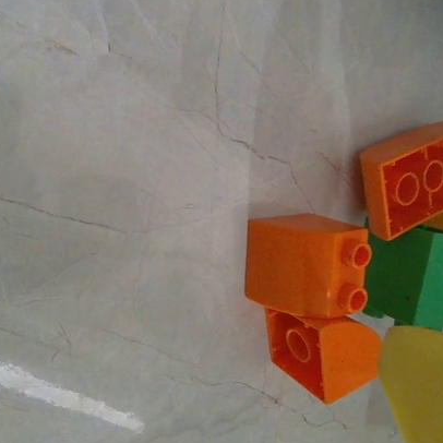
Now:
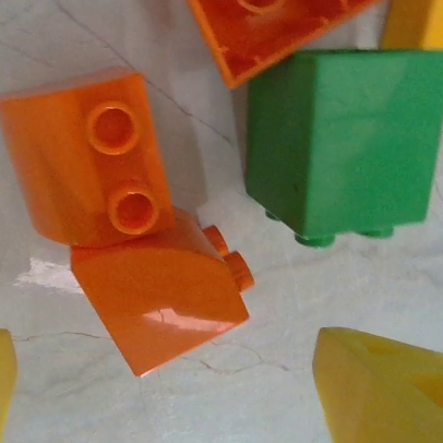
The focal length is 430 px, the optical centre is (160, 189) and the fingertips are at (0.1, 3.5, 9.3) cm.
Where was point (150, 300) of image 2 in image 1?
[346, 354]
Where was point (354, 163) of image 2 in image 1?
[437, 289]
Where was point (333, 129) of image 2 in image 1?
[433, 270]
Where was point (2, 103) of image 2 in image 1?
[271, 227]
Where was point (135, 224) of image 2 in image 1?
[356, 307]
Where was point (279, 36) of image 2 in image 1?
[409, 218]
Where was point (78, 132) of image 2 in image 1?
[339, 254]
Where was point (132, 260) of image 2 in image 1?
[345, 328]
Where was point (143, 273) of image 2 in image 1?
[348, 336]
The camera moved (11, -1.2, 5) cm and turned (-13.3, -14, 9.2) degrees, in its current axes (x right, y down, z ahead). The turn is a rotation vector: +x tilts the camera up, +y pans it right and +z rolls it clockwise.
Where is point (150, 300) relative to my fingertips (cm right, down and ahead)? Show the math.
Match in image 1: (346, 354)
Lens distortion: small
Without the rotation = (346, 354) rotated by (13.3, 14, -9.2) degrees = (493, 220)
Disparity in x = 493 - 150 = 343 px
Pixels from centre = 493 - 160 = 333 px
Depth = (focal length * move right - pixels from centre * move ahead) / disparity = (430 * 11 - 333 * 5) / 343 = (4730 - 1665) / 343 = 3065 / 343 = 8.9 cm
Right of the camera = (x - centre x) * depth / focal length = (150 - 160) * 8.9 / 430 = -0.2 cm
Down from the camera = (y - centre y) * depth / focal length = (300 - 189) * 8.9 / 430 = 2.3 cm
From the fingertips = (right, down, depth) - fingertips = (-0.2, 2.3, 8.9) - (0.1, 3.5, 9.3) = (-0.3, -1.2, -0.4) cm
Would closing now pinch that exact spot? maybe
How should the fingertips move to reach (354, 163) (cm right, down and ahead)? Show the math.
Match in image 1: (437, 289)
Lens distortion: small
Without the rotation = (437, 289) rotated by (13.3, 14, -9.2) degrees = (618, 134)
Disparity in x = 618 - 354 = 264 px
Pixels from centre = 618 - 160 = 458 px
Depth = (focal length * move right - pixels from centre * move ahead) / disparity = (430 * 11 - 458 * 5) / 264 = (4730 - 2290) / 264 = 2440 / 264 = 9.2 cm
Right of the camera = (x - centre x) * depth / focal length = (354 - 160) * 9.2 / 430 = 4.2 cm
Down from the camera = (y - centre y) * depth / focal length = (163 - 189) * 9.2 / 430 = -0.6 cm
From the fingertips = (right, down, depth) - fingertips = (4.2, -0.6, 9.2) - (0.1, 3.5, 9.3) = (4.1, -4.1, -0.1) cm
Would closing now pinch that exact spot? no
